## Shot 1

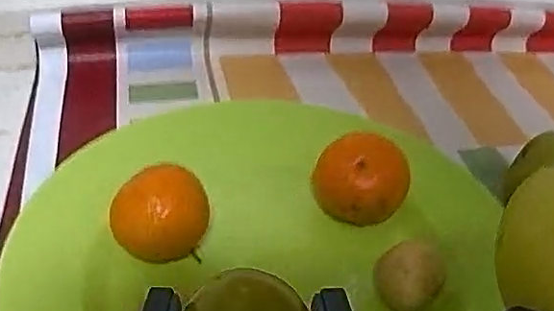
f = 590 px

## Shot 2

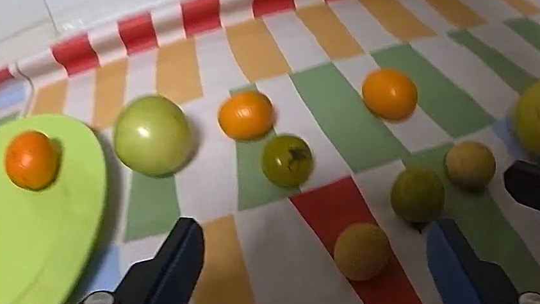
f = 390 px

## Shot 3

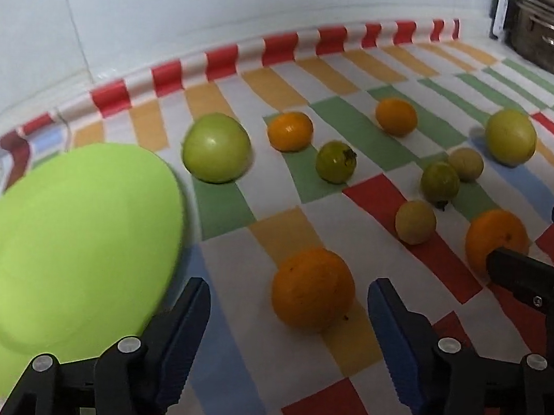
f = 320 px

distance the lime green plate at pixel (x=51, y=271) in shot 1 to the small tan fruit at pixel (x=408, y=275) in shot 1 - 139 mm.
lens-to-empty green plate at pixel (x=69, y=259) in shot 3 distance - 182 mm.
